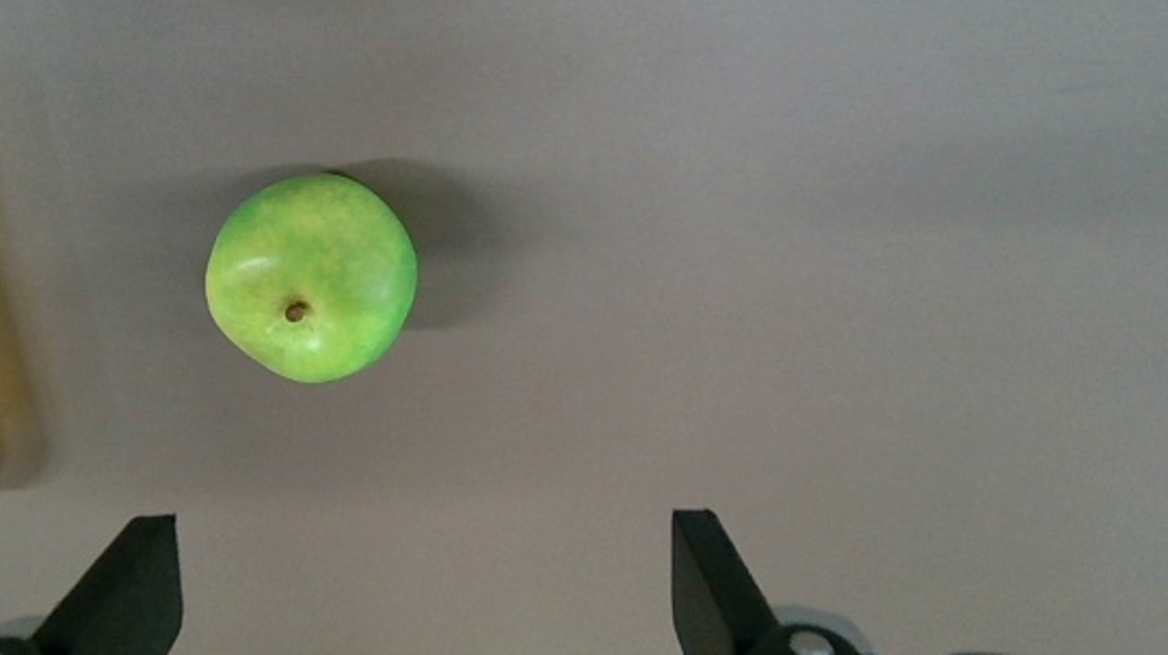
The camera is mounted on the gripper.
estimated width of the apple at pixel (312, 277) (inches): 3.1
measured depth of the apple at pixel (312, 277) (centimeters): 30.5
